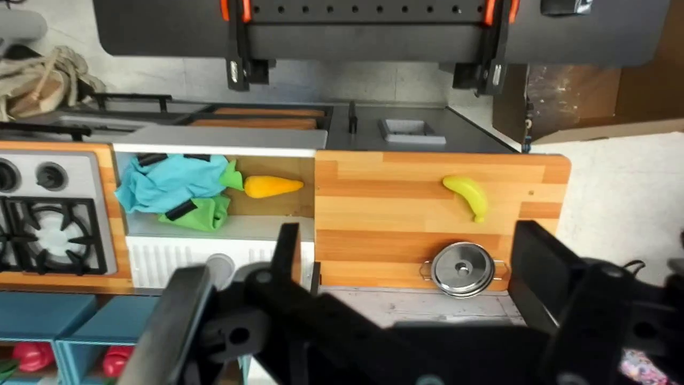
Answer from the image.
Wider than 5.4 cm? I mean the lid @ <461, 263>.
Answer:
Yes.
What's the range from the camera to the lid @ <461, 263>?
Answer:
66.1 cm.
